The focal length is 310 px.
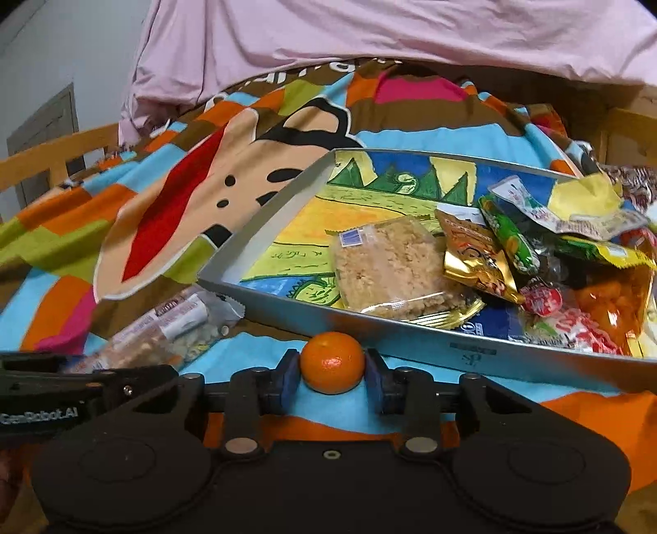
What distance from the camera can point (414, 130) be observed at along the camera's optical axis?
365 mm

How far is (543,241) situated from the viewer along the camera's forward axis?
188 mm

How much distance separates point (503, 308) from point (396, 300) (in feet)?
0.225

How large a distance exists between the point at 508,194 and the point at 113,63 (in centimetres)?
137.3

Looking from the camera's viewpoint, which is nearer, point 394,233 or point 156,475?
point 156,475

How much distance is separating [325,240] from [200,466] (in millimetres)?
235

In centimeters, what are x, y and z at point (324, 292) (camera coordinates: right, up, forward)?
(-0.6, -0.7, 21.9)

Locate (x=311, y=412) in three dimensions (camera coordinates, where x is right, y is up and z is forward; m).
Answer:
(-0.011, -0.065, 0.144)

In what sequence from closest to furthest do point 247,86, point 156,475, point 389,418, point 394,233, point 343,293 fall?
point 156,475 < point 389,418 < point 343,293 < point 394,233 < point 247,86

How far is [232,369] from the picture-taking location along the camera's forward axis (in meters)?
0.169

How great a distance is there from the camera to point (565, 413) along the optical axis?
10.6 cm

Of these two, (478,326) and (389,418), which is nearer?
(389,418)

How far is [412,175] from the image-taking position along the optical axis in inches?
12.74

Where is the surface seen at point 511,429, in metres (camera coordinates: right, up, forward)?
(0.041, -0.034, 0.056)

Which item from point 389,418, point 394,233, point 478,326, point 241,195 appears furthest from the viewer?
point 241,195

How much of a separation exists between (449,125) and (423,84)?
121 millimetres

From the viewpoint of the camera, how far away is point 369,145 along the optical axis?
36.3 cm

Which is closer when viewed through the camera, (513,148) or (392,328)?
(392,328)

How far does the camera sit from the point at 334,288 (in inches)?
8.70

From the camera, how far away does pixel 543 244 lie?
18.7 centimetres

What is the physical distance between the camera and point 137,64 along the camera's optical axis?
534 millimetres

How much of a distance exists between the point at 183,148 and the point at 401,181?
0.287m

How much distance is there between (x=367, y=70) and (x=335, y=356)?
1.589 ft
